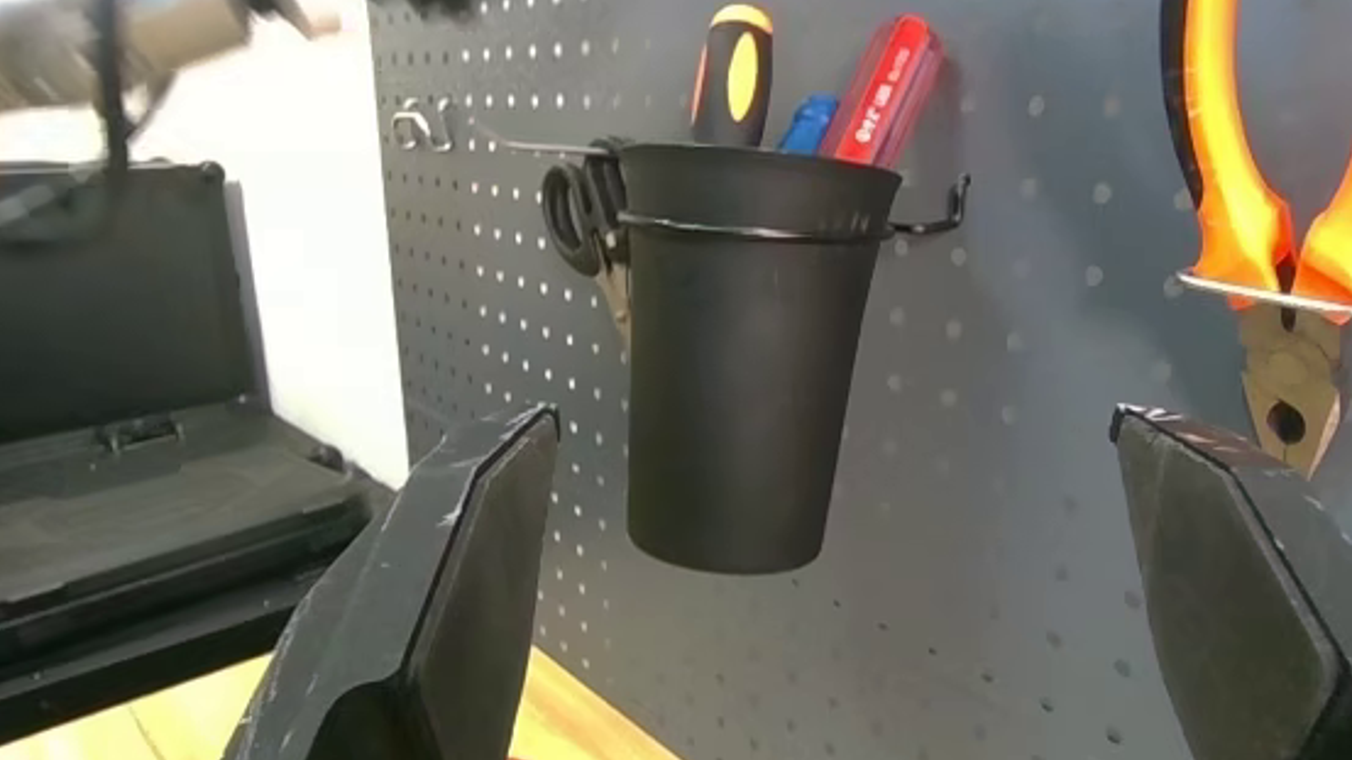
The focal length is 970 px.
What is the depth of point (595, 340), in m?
0.50
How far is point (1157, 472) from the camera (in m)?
0.11
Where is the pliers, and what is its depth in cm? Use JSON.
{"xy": [1296, 299], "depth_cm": 21.9}
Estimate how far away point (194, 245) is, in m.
1.37
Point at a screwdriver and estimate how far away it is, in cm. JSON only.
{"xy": [732, 96], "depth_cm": 31.3}
